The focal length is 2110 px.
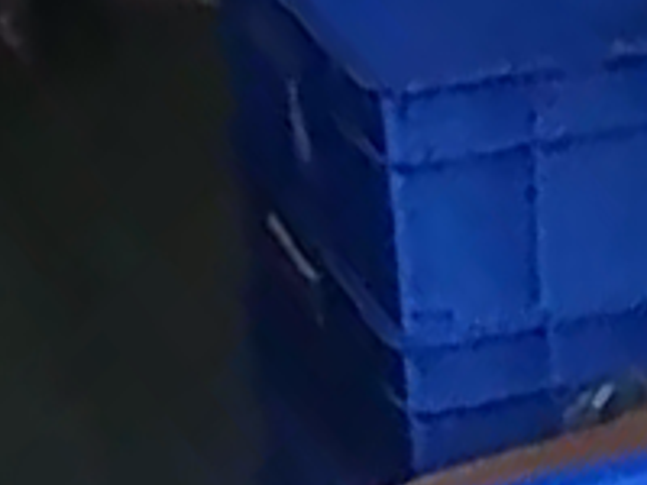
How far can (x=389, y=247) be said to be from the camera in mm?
1068

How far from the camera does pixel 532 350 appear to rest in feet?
3.537

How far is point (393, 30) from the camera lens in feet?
4.371

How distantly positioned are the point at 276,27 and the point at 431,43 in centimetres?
10.1

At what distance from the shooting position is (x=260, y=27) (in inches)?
53.00

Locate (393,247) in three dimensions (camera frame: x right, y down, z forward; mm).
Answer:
(35, 2, 1060)

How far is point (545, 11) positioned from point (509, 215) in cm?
35.1

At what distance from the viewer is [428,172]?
102.7 cm

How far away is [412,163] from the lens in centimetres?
102.3

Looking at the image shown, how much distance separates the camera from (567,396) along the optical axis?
1.085 metres

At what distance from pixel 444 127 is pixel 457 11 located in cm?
34.0

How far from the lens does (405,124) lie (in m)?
1.009

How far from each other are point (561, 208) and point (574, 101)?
0.056 meters

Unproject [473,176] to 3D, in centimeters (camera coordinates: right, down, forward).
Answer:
(7.4, -3.3, 103.6)

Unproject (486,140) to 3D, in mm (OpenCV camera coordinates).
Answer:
(79, -50, 1024)

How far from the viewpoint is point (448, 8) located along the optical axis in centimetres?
134.2
